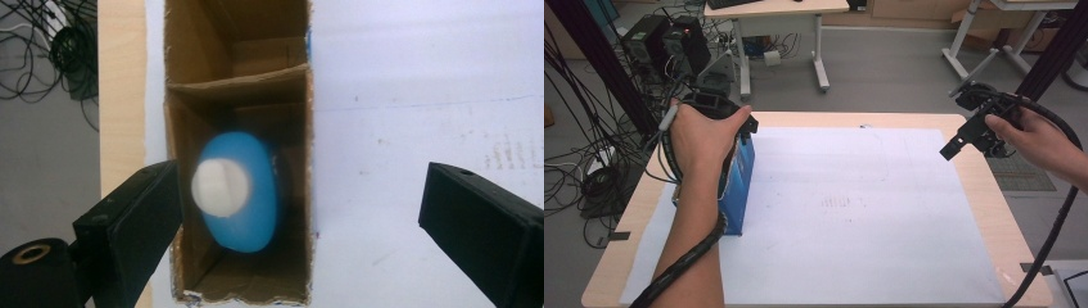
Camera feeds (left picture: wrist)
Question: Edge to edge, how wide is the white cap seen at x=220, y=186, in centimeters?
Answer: 2.9 cm.

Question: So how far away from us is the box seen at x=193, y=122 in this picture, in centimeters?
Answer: 21.2 cm.

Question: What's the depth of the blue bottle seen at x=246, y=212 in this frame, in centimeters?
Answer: 16.3 cm.

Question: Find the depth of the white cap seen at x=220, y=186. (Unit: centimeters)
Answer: 14.3 cm.

